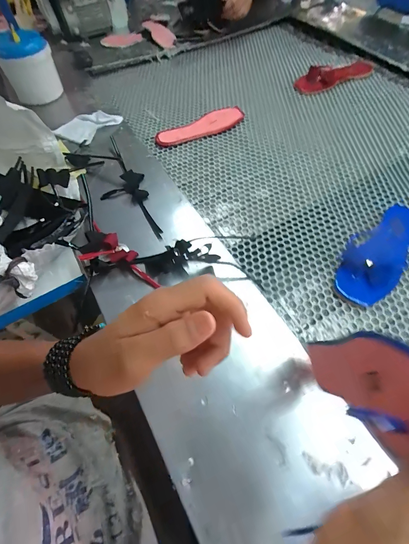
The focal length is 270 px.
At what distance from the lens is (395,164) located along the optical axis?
0.669 meters

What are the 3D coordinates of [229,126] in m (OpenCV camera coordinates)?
(0.068, -0.397, 0.724)

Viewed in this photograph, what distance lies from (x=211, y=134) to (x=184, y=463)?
27.60 inches

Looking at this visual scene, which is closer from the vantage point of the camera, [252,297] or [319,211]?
[252,297]

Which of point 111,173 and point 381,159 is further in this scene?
point 381,159

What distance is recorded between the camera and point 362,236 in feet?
1.845

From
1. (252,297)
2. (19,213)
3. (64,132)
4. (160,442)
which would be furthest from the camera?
(64,132)

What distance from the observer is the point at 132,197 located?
21.97 inches

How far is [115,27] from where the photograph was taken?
1.071 metres

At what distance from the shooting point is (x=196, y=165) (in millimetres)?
656

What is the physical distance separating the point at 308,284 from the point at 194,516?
1.207 feet

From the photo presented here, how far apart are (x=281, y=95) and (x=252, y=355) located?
32.06 inches

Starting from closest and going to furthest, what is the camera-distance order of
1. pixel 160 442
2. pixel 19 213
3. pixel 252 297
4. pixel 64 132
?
pixel 160 442
pixel 252 297
pixel 19 213
pixel 64 132

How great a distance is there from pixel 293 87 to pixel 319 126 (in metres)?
0.228

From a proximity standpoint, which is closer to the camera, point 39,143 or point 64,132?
point 39,143

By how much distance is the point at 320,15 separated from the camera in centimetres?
113.8

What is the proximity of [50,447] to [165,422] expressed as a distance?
162 mm

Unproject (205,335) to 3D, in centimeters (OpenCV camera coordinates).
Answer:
(0.0, 4.0, 18.0)

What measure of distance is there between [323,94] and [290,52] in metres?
0.322

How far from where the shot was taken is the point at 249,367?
0.418m

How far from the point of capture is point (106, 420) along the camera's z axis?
45.2cm

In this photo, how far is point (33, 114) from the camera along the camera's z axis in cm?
44.8

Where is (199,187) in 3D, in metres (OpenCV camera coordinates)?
(-0.013, -0.197, 0.618)
